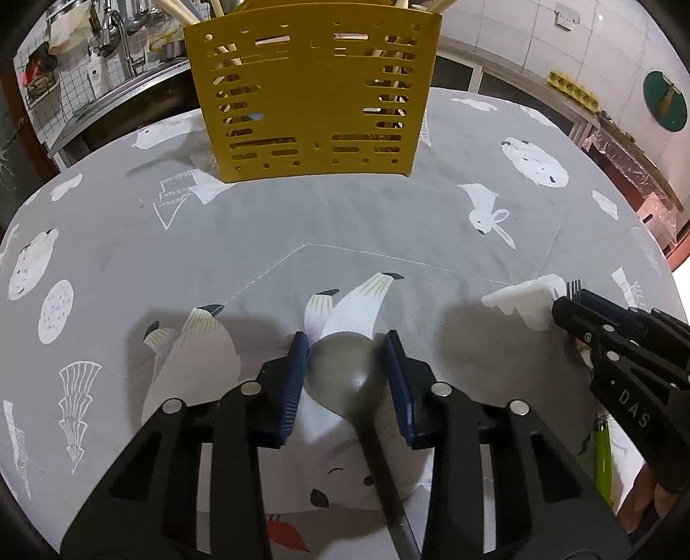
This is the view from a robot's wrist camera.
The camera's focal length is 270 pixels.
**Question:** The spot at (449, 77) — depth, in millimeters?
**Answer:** Looks like 924mm.

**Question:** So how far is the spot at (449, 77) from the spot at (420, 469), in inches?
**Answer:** The distance is about 54.5in.

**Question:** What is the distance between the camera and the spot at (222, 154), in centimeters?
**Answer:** Roughly 16.6cm.

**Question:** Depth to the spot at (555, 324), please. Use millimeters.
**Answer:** 132mm, roughly.

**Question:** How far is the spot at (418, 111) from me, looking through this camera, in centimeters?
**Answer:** That's 15.3cm.

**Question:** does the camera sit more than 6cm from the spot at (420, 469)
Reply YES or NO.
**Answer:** YES

